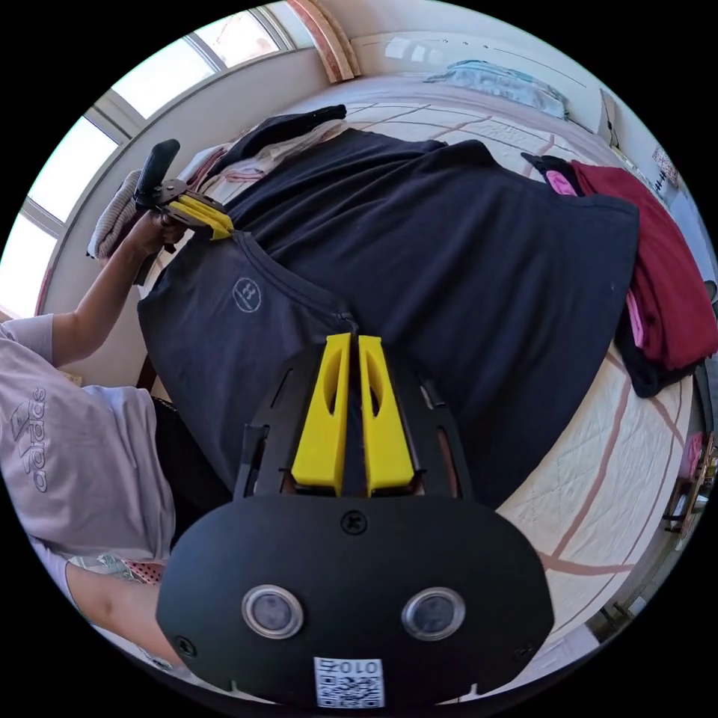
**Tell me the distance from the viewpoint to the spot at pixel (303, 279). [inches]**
8.2 in

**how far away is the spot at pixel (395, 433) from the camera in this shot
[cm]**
7.2 cm

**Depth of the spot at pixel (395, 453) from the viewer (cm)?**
6.6 cm

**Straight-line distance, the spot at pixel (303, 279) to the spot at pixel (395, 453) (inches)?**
7.9 in

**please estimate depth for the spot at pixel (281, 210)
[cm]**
26.0 cm

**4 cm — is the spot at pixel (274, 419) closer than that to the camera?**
No

